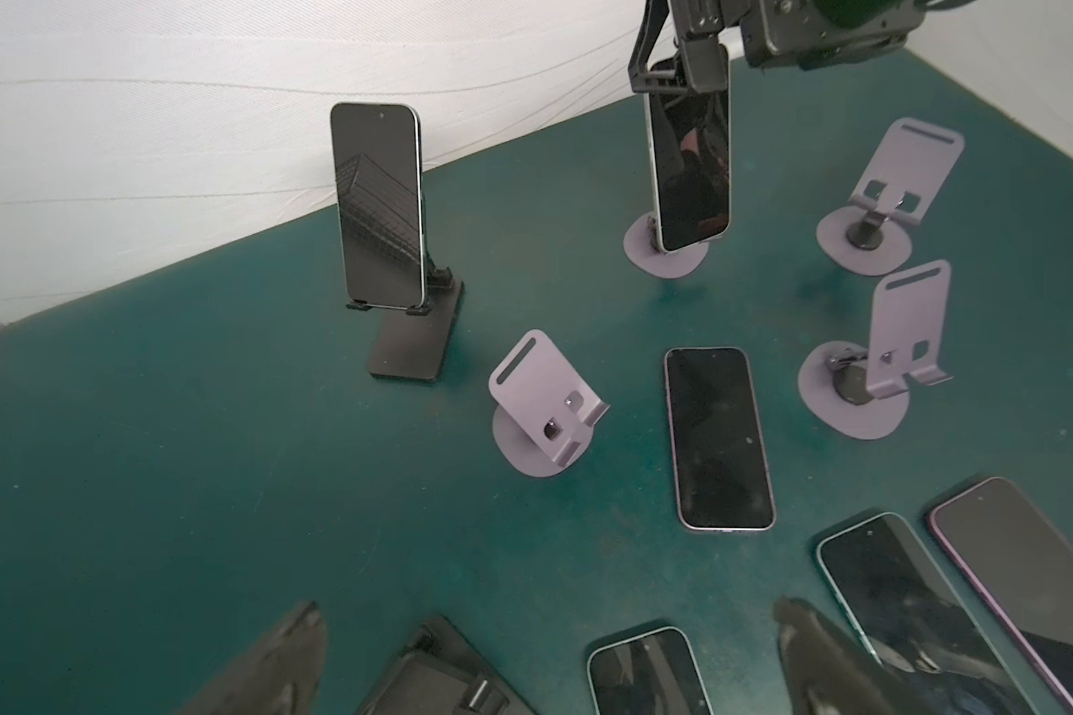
Imagine someone sliding the black stand at pixel (x=407, y=351) over to the dark phone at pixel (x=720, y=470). Right or left, in the image?

right

On screen, must the dark phone move down or up to reach the black stand at pixel (x=407, y=351)?

up

Is the dark phone less wide than 4.2 centimeters?

no

